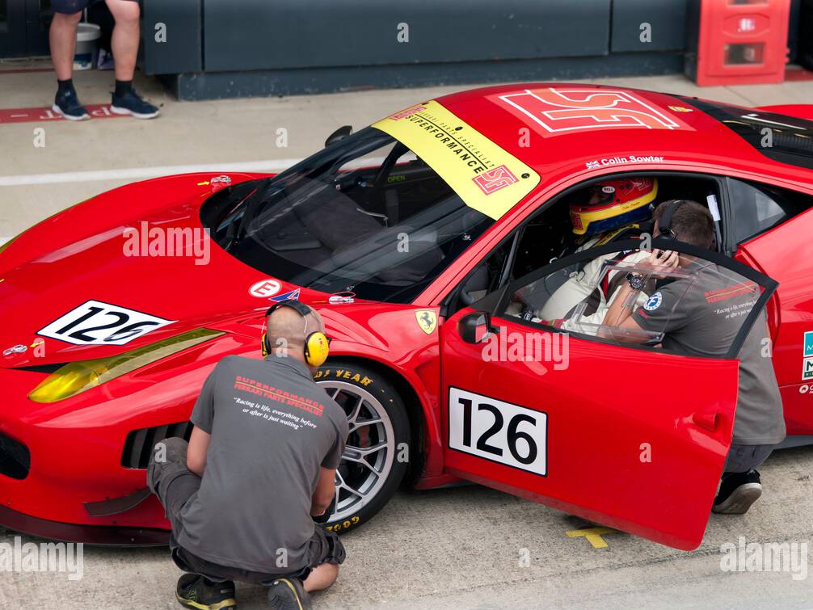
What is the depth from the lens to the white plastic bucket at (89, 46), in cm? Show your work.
Edges: (90, 22), (84, 70)
True size across the line of sight ≈ 36.0 cm
Size in the image = sqrt((90 - 84)^2 + (70 - 22)^2) = 48 px
Focal length ≈ 1340 px
Distance from the camera = focal length * true size / size in the image = 1340 * 36.0 / 48 = 1005.0 cm
